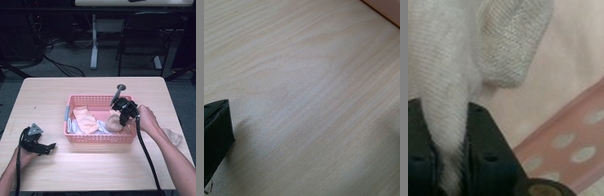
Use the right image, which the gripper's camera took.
How far is the beige sock located at column 419, row 8 from me, looking through this camera?
A: 0.092 meters
B: 0.049 meters
A: 0.092 meters
What is the distance between the camera and the point at column 567, row 29?
A: 0.439 meters
B: 0.171 meters
C: 0.274 meters
D: 0.107 meters
B: 0.171 meters
Give the 3D distance separating the point at column 462, row 180 and the beige sock located at column 419, row 8.
A: 0.042 meters
B: 0.083 meters
C: 0.011 meters
D: 0.021 meters
A: 0.042 meters
